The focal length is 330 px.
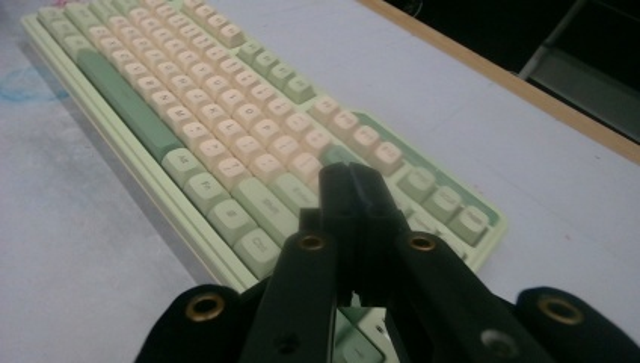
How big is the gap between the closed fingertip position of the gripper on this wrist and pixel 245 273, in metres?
0.076

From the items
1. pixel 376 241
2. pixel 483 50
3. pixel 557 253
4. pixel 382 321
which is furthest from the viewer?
pixel 483 50

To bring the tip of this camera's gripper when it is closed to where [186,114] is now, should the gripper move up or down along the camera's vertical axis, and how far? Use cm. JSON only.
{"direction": "up", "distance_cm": 5.0}

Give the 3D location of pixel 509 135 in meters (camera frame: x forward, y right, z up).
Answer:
(0.325, 0.189, 0.046)

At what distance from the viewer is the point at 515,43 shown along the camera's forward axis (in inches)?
56.81

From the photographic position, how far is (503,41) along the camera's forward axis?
1.484m

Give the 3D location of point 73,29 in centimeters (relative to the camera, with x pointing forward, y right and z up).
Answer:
(24.9, -18.8, 11.6)

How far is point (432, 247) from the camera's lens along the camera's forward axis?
0.070m

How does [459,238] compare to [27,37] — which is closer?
[459,238]

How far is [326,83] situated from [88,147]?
20.4cm

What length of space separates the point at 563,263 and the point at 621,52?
147.1cm

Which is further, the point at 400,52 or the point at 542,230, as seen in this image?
the point at 400,52

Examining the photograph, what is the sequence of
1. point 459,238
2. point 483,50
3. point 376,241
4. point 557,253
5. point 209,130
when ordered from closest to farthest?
point 376,241
point 459,238
point 209,130
point 557,253
point 483,50

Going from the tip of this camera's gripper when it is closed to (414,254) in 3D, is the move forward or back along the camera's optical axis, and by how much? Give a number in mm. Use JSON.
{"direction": "back", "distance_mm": 44}

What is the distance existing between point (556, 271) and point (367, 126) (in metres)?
0.167

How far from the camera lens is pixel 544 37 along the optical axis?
1350mm

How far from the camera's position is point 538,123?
349 mm

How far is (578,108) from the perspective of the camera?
1.370 meters

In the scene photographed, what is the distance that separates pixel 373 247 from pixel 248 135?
152 millimetres

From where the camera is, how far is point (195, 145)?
0.199m

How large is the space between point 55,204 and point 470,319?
0.221 m

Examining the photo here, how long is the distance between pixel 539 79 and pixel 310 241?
1.724 meters

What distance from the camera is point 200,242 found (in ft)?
0.553

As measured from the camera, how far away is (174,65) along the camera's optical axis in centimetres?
24.0

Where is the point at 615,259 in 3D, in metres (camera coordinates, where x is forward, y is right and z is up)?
(0.247, 0.224, -0.059)

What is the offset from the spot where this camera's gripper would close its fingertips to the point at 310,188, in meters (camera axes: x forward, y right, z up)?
(0.082, -0.014, 0.002)
